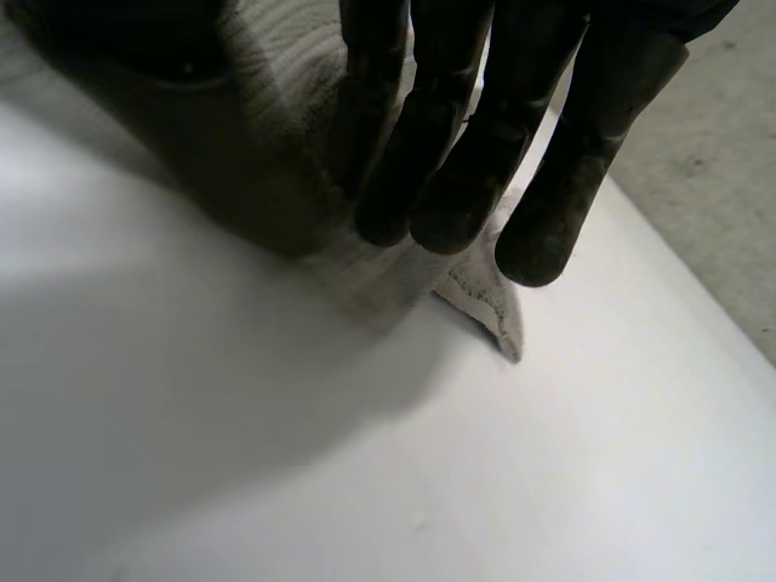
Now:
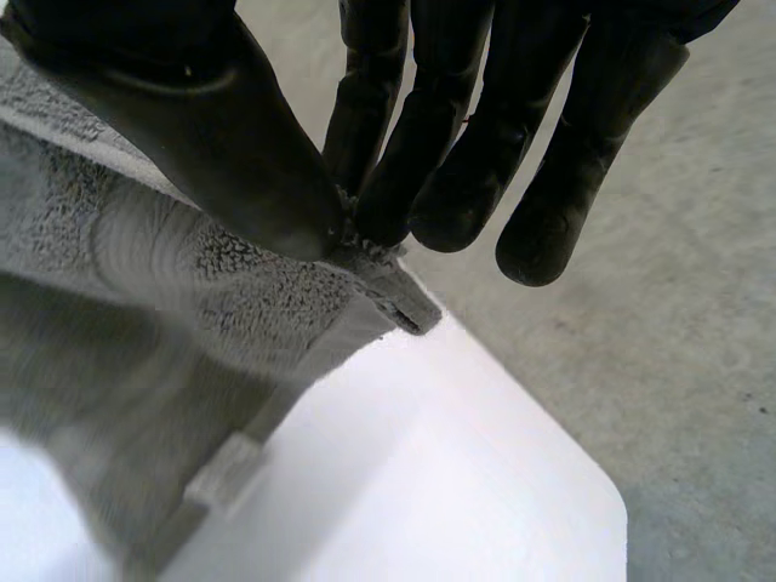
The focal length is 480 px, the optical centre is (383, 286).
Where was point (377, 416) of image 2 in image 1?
[665, 346]
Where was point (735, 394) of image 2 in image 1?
out of view
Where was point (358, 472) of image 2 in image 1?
[673, 412]
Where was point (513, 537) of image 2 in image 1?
out of view
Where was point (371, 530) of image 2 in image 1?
[720, 508]
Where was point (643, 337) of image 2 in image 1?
out of view
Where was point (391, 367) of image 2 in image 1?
[655, 294]
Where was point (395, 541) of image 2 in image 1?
[755, 538]
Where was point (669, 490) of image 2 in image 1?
out of view
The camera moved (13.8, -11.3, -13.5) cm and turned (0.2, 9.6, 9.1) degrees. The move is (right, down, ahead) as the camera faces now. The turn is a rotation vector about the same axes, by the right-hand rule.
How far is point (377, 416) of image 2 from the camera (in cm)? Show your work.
Match in image 1: (665, 346)
Lens distortion: small
With the camera's turn undone = (665, 346) rotated by (-0.2, -9.6, -9.1) degrees = (571, 307)
Disparity in x = 571 − 377 = 194 px
Pixels from centre = 571 − 383 = 188 px
Depth = (focal length × move right − pixels from centre × move ahead) / disparity = (480 × 13.8 − 188 × (-13.5)) / 194 = (6624 − (-2538)) / 194 = 9162 / 194 = 47.2 cm
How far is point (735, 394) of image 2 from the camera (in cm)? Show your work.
Match in image 1: out of view, so can't triangulate
Depth by eye ≈ 58.4 cm
